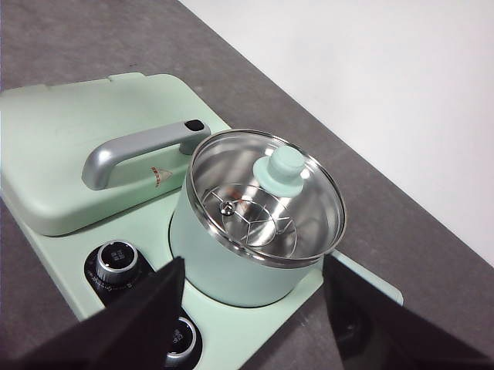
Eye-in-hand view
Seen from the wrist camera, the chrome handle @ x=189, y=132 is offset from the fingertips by 0.067 meters to the left.
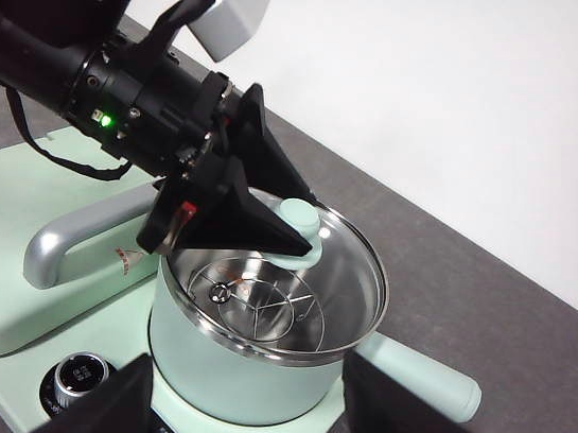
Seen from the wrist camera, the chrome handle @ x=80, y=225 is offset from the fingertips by 0.113 meters to the left.
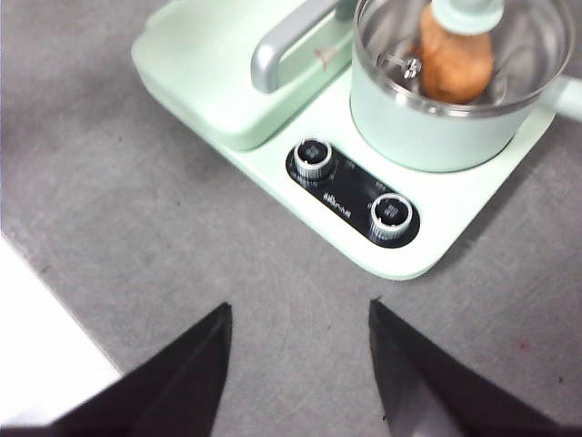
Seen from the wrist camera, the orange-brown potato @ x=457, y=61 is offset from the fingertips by 0.117 meters to the right.
